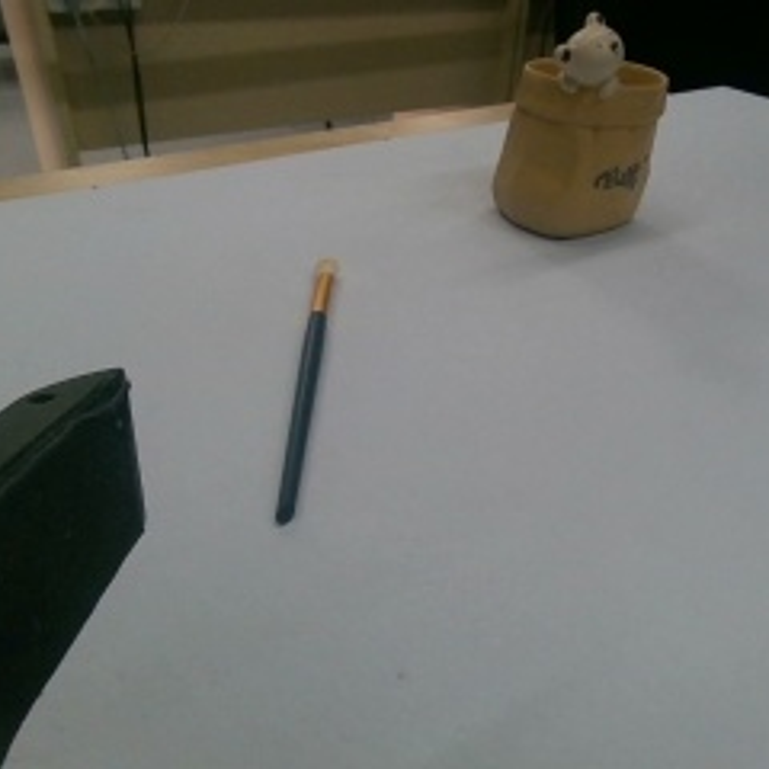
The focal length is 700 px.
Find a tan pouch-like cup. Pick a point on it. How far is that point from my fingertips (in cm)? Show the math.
Where the fingertips would meet: pixel (472, 397), depth ≈ 11.2 cm
Tan pouch-like cup: pixel (578, 152), depth ≈ 34.3 cm
Forward = object depth - fingertip depth = 34.3 - 11.2 = 23.1 cm
Right of the fingertips ≈ 7.3 cm
Down from the fingertips ≈ -11.7 cm
Straight-line distance = √(forward² + right² + down²) = √(23.1² + 7.3² + (-11.7)²) = 26.9 cm
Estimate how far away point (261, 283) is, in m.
0.316
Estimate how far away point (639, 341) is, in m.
0.294
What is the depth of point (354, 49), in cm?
164.8
